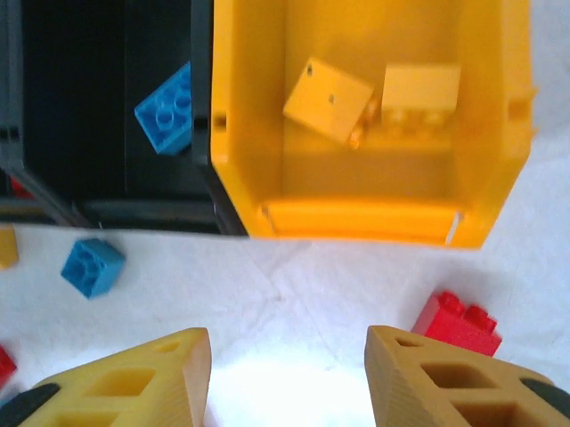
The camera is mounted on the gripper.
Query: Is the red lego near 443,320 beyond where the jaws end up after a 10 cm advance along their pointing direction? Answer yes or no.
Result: no
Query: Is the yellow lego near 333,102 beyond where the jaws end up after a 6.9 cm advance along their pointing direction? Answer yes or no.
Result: yes
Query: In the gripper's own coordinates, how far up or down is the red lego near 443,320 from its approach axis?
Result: Move the gripper 5.3 cm down.
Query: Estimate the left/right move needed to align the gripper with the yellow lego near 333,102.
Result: 2.5 cm right or so.
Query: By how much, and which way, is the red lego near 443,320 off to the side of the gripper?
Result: Around 8.0 cm right.
